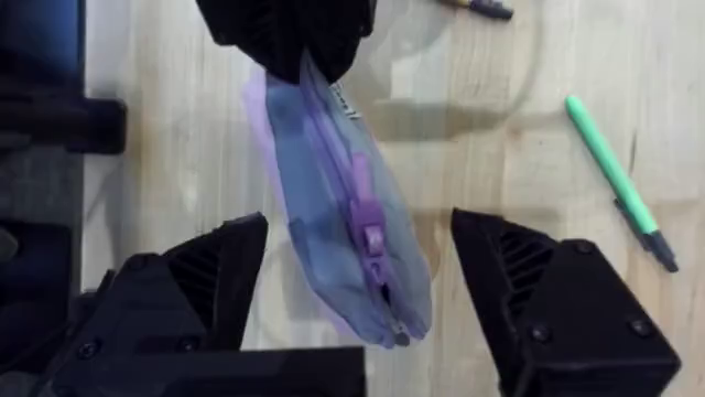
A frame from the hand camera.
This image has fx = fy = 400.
1. How far into the scene is the spot at pixel (381, 349), counting from the camera? (Unit: inches) Return JSON.
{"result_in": 12.8}
2. I wonder if the spot at pixel (151, 149) is further away from the camera than the spot at pixel (669, 287). Return JSON.
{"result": true}
3. depth from camera for the spot at pixel (463, 292)
(Unit: inches) Return JSON.
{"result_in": 12.4}
4. So how far away from us is the spot at pixel (42, 202) in this picture? (Unit: inches) Return JSON.
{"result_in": 52.8}
5. How far is the spot at pixel (621, 204) from where the picture was taken? (Unit: inches) Return JSON.
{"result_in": 11.6}
